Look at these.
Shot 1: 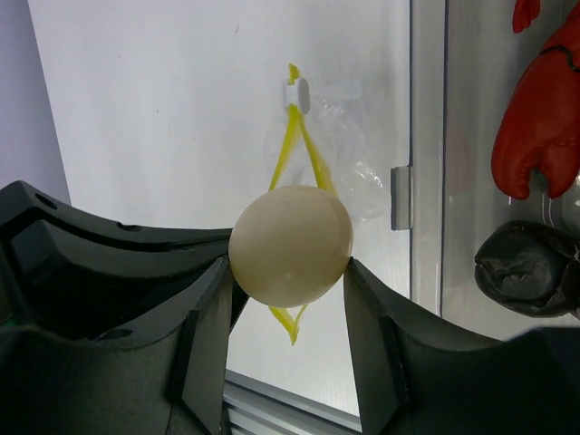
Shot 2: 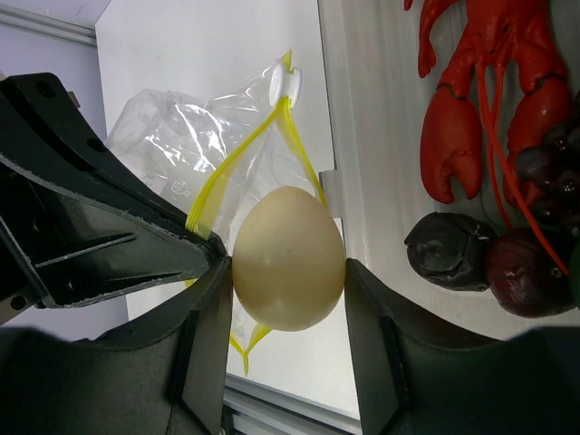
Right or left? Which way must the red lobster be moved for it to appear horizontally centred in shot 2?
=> Left.
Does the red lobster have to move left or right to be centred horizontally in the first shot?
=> Left.
